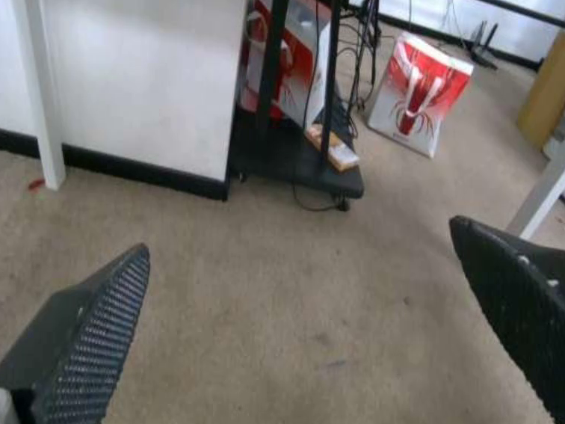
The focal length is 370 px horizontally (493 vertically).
hey which is further back, point (306, 217) or point (461, 81)
A. point (461, 81)
B. point (306, 217)
A
What is the distance between the camera and point (426, 9)?
A. 525.9cm
B. 281.1cm
B
Depth to point (229, 51), please.
A. 83.1cm
B. 52.9cm
A
